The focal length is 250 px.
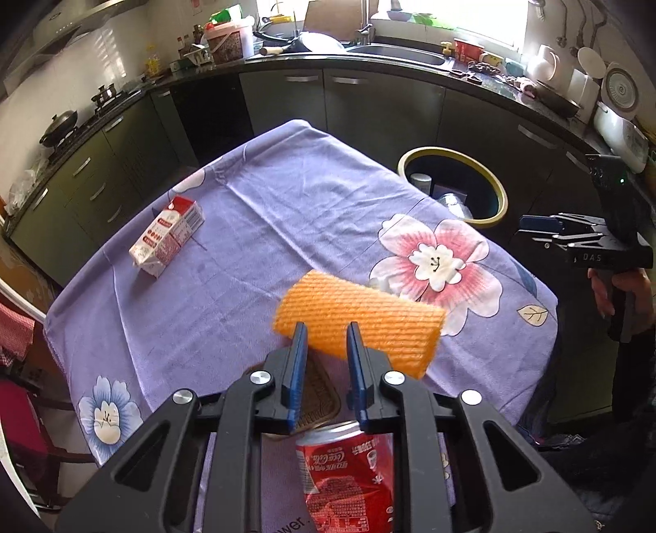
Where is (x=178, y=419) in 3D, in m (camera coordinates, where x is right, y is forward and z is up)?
(-0.041, 0.052, -0.042)

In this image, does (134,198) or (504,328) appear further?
(134,198)

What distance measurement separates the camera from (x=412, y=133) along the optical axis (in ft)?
2.333

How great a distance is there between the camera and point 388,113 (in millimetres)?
691

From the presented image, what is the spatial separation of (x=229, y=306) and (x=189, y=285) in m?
0.068

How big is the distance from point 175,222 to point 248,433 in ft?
1.019

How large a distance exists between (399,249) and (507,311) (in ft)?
0.495

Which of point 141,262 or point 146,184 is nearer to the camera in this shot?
point 141,262

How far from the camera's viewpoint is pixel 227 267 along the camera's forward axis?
28.6 centimetres

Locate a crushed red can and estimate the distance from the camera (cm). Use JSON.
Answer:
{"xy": [349, 472], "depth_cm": 12.4}

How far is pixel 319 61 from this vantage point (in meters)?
0.623

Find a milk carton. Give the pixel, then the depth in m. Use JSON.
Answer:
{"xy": [168, 235], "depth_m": 0.281}

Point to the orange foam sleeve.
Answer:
(361, 318)

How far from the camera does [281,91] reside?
0.785 m

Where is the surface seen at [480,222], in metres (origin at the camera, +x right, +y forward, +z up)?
(0.256, 0.357, 0.077)

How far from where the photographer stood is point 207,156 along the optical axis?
52.99 inches

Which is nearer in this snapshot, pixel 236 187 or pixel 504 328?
pixel 504 328

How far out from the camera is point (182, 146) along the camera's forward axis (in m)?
1.376

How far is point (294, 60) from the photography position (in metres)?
0.651

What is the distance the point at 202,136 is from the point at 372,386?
1579mm
